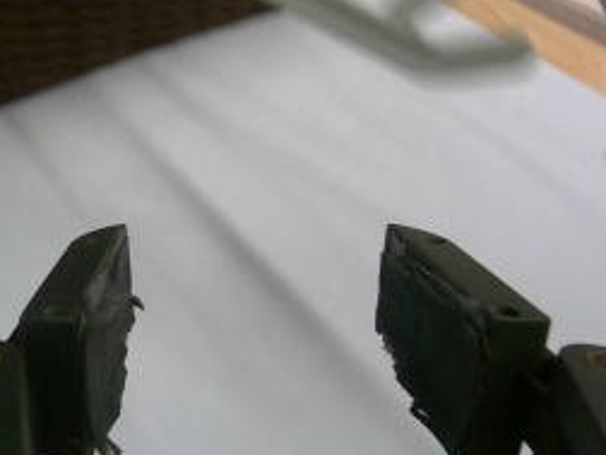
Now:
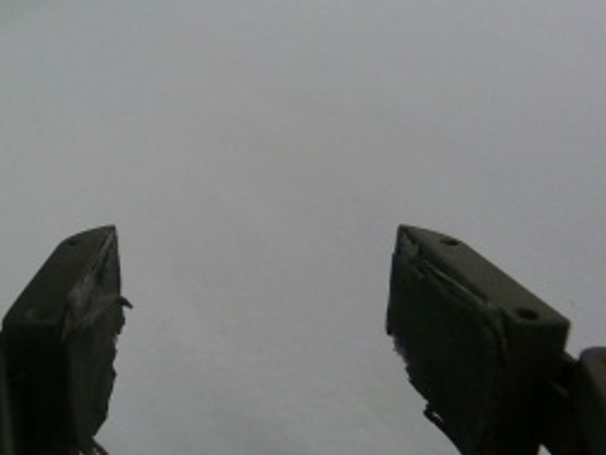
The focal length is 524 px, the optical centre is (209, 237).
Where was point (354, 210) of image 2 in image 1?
hidden
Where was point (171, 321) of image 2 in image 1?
[261, 432]
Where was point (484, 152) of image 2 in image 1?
hidden
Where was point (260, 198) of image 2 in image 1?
[347, 333]
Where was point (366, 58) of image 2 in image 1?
[447, 223]
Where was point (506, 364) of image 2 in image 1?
on the gripper
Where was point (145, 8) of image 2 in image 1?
[259, 144]
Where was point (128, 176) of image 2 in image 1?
[233, 292]
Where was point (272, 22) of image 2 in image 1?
[368, 176]
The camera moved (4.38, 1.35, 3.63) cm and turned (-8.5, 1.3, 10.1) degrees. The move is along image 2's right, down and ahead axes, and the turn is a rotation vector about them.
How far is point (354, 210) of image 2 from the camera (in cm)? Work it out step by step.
Same point in image 1: hidden, so can't triangulate
Estimated depth ≈ 22.0 cm
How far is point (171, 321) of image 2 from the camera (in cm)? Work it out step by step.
Same point in image 1: (261, 432)
Lens distortion: small
Corrected for the turn = (261, 432) rotated by (8.5, -1.3, -10.1) degrees = (272, 337)
Shift in x = 272 - 171 = 101 px
Pixels from centre = 272 - 209 = 63 px
Depth = (focal length × move right - pixels from centre × move ahead) / shift = (524 × 4.38 - 63 × 3.63) / 101 = (2295.12 - 228.69) / 101 = 2066.43 / 101 = 20.5 cm
